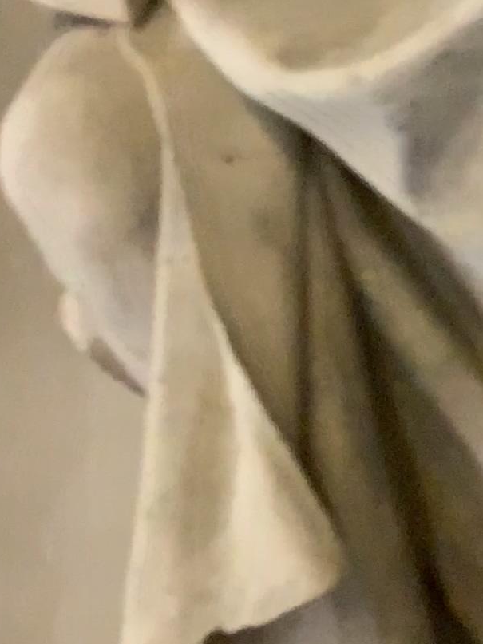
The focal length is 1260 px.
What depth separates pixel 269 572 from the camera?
1.13m

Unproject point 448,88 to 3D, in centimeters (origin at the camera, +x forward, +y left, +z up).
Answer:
(102, -17, 19)

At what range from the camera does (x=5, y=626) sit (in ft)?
8.17

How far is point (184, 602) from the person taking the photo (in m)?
1.19

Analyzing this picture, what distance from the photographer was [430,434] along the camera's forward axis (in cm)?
126

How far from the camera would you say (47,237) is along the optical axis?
1.37 m

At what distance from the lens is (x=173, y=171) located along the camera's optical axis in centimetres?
125

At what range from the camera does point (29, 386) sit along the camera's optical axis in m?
2.56

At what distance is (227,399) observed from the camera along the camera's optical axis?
1192 millimetres

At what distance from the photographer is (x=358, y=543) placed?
46.9 inches
